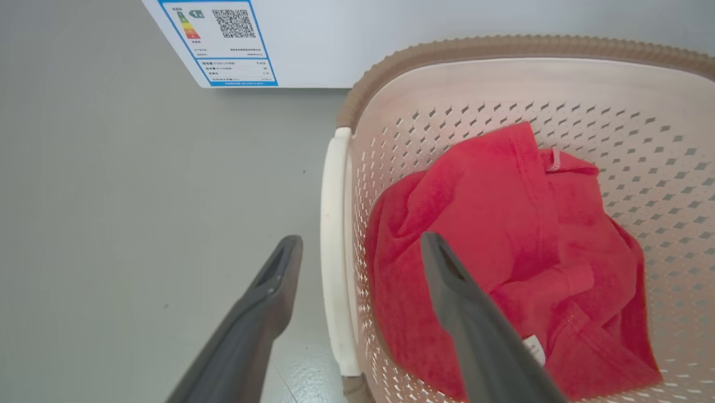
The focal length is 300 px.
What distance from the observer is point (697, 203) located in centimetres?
21.0

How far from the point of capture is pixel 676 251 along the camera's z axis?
228mm

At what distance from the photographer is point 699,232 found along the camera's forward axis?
212 millimetres

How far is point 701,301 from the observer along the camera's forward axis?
20.6 cm

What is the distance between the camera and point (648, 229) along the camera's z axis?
0.245m

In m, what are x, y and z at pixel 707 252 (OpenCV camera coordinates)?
(0.268, 0.038, 0.207)

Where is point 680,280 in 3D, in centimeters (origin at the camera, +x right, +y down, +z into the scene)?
(26.5, 6.4, 22.5)

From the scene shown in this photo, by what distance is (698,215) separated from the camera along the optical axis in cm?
21.2

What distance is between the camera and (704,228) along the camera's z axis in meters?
0.209

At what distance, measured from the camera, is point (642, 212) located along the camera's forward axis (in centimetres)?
24.7

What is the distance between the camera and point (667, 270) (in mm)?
235
